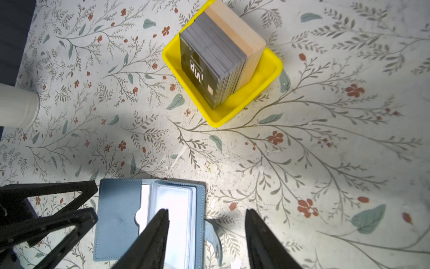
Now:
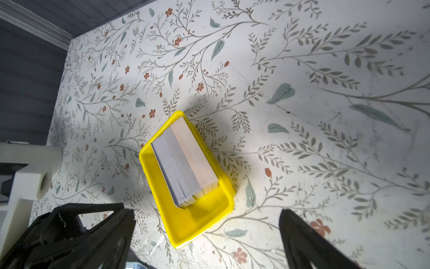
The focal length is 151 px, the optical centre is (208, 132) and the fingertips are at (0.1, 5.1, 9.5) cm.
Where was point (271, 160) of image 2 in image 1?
[305, 46]
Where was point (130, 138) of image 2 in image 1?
[137, 62]
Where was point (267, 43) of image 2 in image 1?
out of view
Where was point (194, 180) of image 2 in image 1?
[238, 51]
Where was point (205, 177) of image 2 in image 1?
[251, 44]
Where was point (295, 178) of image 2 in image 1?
[329, 55]
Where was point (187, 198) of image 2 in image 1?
[229, 71]
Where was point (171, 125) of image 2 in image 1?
[205, 10]
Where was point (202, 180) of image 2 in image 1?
[248, 47]
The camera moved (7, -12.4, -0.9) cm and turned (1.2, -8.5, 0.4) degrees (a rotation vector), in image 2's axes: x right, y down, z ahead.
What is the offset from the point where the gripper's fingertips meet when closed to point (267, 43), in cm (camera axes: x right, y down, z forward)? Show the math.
In image 1: out of view, so can't triangulate
Depth: about 19.5 cm
Right of the camera: about 7.7 cm
Down from the camera: about -10.7 cm
Offset = (right, down, depth) - fingertips = (7.7, -10.7, 19.5) - (0.1, 5.1, 9.5) = (7.6, -15.8, 10.0) cm
Would closing now pinch that exact spot? no
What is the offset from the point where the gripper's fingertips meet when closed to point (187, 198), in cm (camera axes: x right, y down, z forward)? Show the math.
In image 1: (229, 71)
Lens distortion: small
Without the rotation = (229, 71) rotated by (-1.2, 8.5, -0.4) degrees = (252, 73)
Parallax in y = 73 - 198 = -125 px
Pixels from centre = 73 - 132 = -59 px
Depth = (focal length * move down - pixels from centre * move ahead) / parallax = (151 * (-12.4) - (-59) * (-0.9)) / (-125) = (-1872.4 - 53.1) / (-125) = -1925.5 / (-125) = 15.4 cm
Right of the camera: about -2.2 cm
Down from the camera: about 6.3 cm
Offset = (right, down, depth) - fingertips = (-2.2, 6.3, 15.4) - (0.1, 5.1, 9.5) = (-2.3, 1.2, 5.9) cm
Would closing now pinch that exact spot? no
